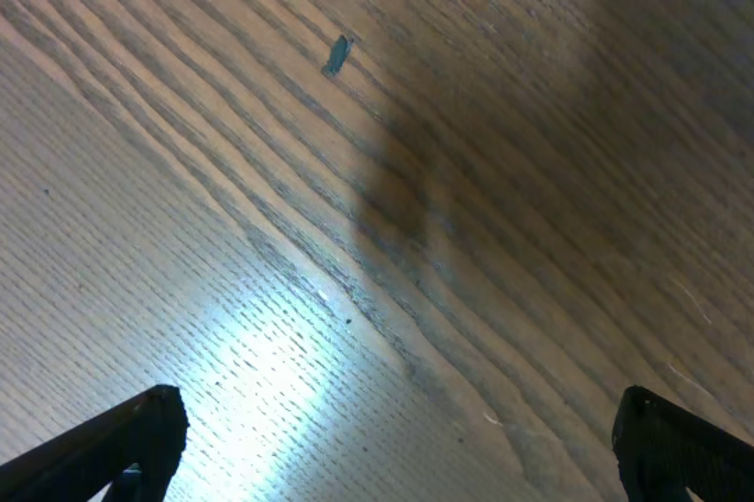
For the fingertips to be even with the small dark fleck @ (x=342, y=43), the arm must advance 10.9 cm.
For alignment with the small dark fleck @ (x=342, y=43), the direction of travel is left.
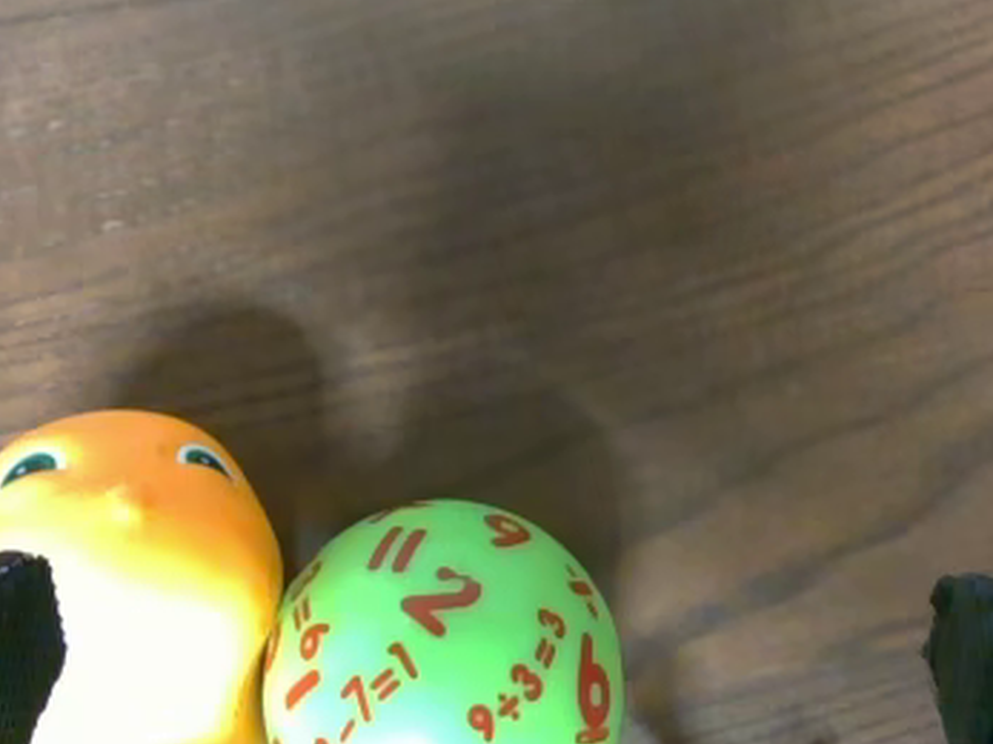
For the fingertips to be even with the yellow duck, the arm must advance 5.6 cm.
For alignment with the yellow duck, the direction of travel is left.
